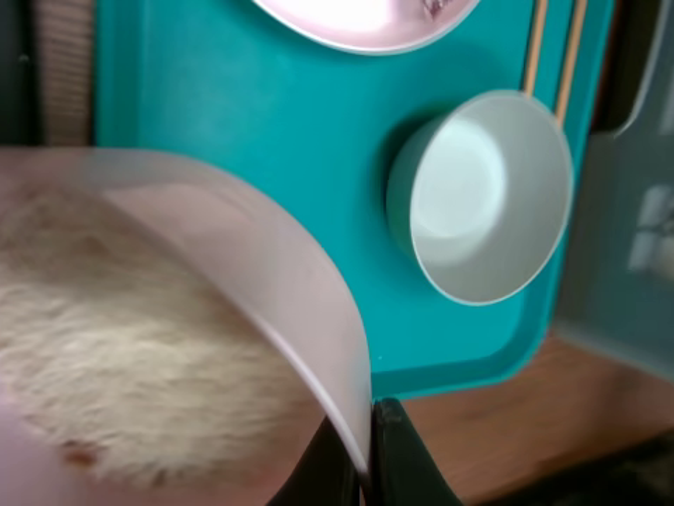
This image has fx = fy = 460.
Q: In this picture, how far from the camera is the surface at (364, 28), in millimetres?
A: 232 mm
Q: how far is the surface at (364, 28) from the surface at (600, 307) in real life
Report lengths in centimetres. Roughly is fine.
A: 26 cm
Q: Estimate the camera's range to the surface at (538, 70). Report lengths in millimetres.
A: 295 mm
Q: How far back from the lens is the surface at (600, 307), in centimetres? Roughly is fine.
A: 33 cm
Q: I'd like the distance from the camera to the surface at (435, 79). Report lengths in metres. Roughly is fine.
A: 0.27 m
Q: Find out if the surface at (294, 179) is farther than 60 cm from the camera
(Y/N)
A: N
